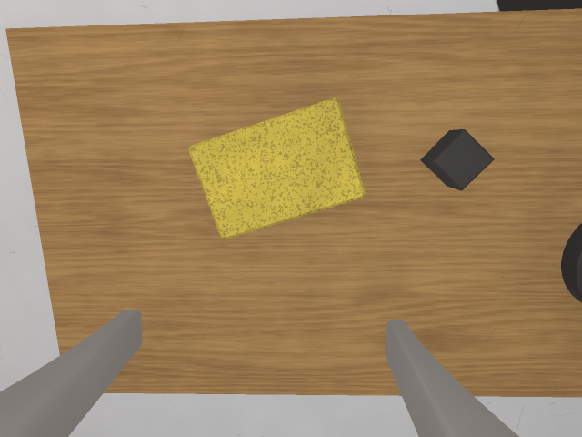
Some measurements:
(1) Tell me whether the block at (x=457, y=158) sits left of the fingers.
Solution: nope
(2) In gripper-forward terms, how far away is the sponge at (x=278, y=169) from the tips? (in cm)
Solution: 14.7 centimetres
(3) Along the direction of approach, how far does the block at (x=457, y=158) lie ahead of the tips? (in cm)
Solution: 14.7 centimetres
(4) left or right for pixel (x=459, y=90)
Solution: right
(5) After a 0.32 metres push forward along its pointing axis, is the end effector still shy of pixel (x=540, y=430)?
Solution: nope
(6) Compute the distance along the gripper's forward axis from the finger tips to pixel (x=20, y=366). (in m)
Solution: 0.188 metres
